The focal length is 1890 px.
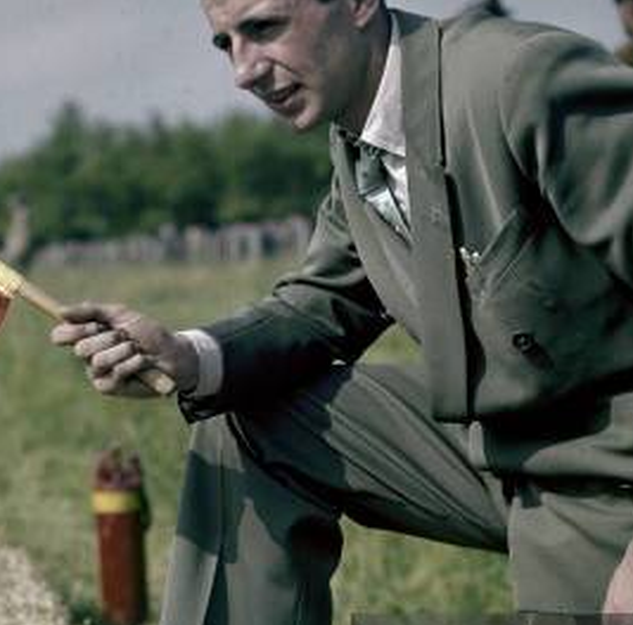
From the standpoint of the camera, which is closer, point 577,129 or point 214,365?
point 577,129

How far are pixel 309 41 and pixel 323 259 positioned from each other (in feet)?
2.07

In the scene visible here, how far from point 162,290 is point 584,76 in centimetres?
1860

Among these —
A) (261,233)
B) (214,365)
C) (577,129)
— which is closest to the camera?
(577,129)

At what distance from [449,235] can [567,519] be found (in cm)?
54

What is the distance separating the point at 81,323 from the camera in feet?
11.6

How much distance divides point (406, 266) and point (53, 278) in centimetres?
3483

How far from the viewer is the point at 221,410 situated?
3682 millimetres

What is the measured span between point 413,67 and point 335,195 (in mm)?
489

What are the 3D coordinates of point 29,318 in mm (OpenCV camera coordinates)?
(-3117, 60, 20525)

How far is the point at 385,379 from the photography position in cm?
374

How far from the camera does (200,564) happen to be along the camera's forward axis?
142 inches

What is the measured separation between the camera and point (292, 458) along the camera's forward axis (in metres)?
3.66

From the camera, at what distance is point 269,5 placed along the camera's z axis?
3367 millimetres

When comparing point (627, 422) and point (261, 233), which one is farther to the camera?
point (261, 233)

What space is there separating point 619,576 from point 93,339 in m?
1.07

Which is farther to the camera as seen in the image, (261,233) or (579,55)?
(261,233)

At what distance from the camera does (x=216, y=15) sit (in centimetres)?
342

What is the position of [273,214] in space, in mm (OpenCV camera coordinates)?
(-1747, -3991, 77611)

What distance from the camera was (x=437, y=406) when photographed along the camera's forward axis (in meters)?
3.40

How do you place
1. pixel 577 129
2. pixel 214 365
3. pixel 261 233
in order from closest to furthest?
pixel 577 129, pixel 214 365, pixel 261 233

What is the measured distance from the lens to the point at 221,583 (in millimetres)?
3593

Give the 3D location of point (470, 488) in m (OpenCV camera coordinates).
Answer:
(0.30, 0.34, 3.64)
